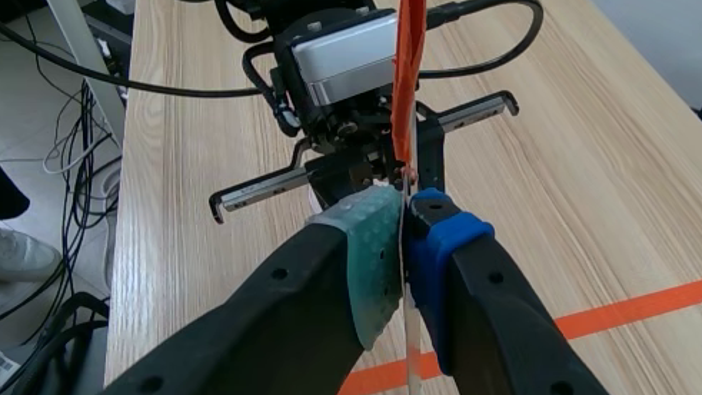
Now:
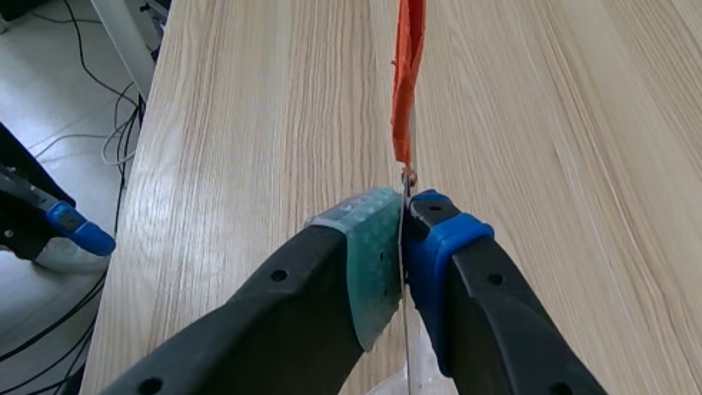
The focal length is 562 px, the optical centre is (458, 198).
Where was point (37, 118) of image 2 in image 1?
out of view
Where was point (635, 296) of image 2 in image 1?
[503, 146]
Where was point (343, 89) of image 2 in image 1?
hidden
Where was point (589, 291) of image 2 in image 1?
[472, 146]
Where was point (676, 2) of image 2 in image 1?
out of view
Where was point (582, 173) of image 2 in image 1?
[463, 82]
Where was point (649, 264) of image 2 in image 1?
[512, 128]
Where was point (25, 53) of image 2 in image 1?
out of view
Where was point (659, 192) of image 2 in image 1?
[517, 89]
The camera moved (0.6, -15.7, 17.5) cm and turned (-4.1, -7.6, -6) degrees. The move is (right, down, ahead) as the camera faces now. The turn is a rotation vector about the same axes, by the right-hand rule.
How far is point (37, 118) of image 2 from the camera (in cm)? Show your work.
In image 1: out of view, so can't triangulate
Depth by eye ≈ 143.4 cm
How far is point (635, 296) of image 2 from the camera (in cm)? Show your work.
In image 1: (503, 146)
Lens distortion: small
Corrected for the turn = (503, 146) rotated by (4.1, 7.6, 6) degrees = (587, 113)
Parallax in y = 113 - 296 = -183 px
Pixels from centre = 113 - 198 = -85 px
Depth = (focal length * move down - pixels from centre * move ahead) / parallax = (562 * (-15.7) - (-85) * 17.5) / (-183) = (-8823.4 - (-1487.5)) / (-183) = -7335.9 / (-183) = 40.1 cm
